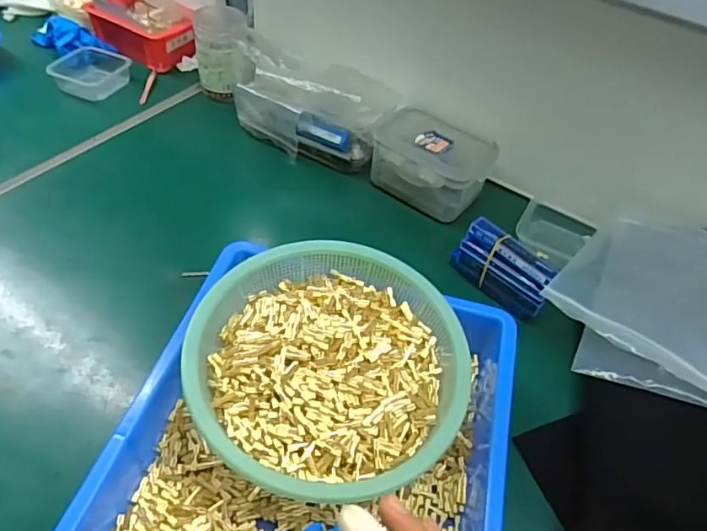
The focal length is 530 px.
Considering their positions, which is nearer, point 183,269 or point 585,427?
point 585,427

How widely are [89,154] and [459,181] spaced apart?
409 mm

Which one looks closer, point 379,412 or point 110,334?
point 379,412

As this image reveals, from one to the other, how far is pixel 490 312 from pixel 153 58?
572 millimetres

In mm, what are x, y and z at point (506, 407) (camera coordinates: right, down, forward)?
(106, 98, 370)

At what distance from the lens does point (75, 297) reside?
1.543 feet

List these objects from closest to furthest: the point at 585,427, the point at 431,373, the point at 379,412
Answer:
the point at 379,412 → the point at 431,373 → the point at 585,427

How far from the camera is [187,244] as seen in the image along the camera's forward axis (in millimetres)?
529

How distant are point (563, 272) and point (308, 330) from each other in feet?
0.82

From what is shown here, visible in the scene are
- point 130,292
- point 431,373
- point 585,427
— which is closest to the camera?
point 431,373

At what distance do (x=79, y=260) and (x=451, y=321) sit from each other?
351 millimetres

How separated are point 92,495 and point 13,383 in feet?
0.51

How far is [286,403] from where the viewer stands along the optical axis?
1.073 feet

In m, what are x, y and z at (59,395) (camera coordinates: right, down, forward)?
(-0.226, 0.100, 0.406)

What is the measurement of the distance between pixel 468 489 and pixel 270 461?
0.15 meters

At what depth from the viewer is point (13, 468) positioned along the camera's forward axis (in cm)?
37.1

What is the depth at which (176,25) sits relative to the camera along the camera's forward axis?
738 mm

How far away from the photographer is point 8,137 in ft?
2.04

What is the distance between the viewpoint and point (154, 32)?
71.3cm

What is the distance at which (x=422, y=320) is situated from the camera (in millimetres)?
407

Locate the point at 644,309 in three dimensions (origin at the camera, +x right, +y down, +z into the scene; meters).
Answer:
(0.254, 0.039, 0.468)

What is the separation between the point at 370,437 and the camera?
0.33 m

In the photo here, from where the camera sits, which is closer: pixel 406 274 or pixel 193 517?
pixel 193 517
